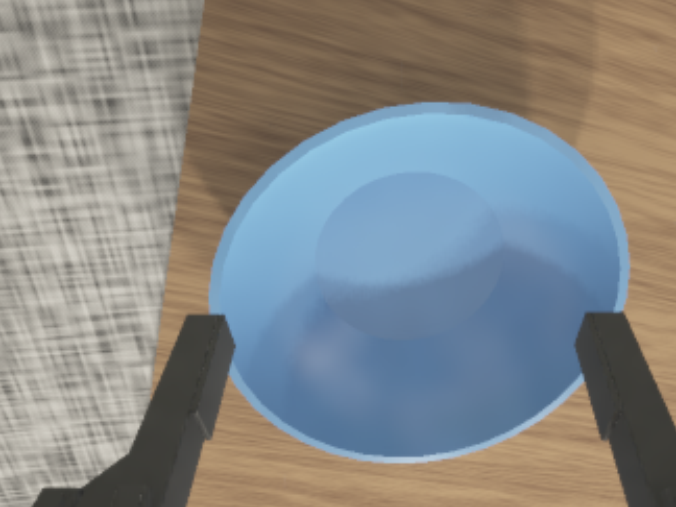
depth reading for the bowl at pixel 418,280	20 centimetres
point 558,259 depth	18 centimetres
camera range to point 286,286	19 centimetres
